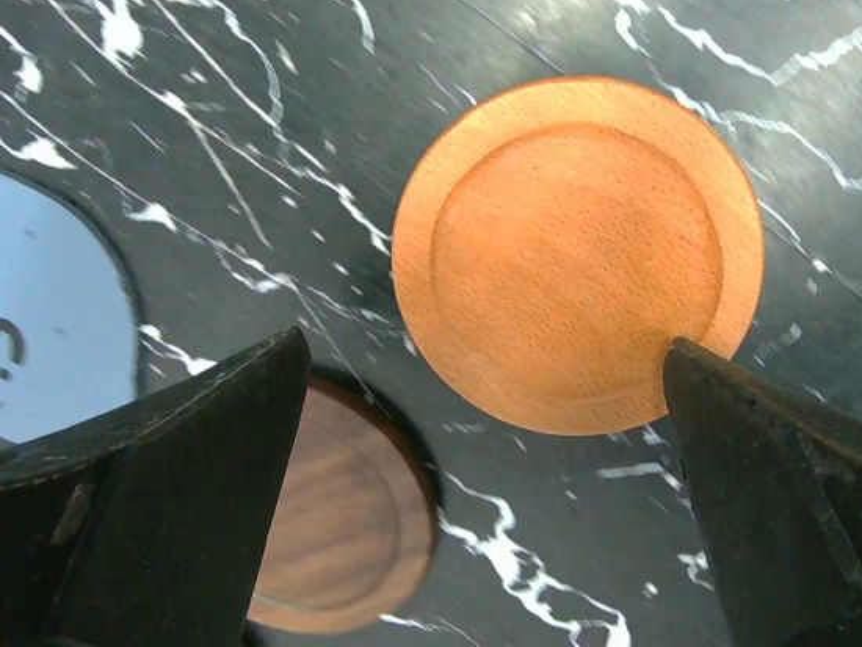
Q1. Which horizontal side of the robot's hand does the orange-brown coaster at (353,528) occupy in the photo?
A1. left

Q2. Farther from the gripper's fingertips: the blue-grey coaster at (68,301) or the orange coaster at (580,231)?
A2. the blue-grey coaster

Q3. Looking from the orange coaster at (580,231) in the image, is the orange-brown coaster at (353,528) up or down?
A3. down

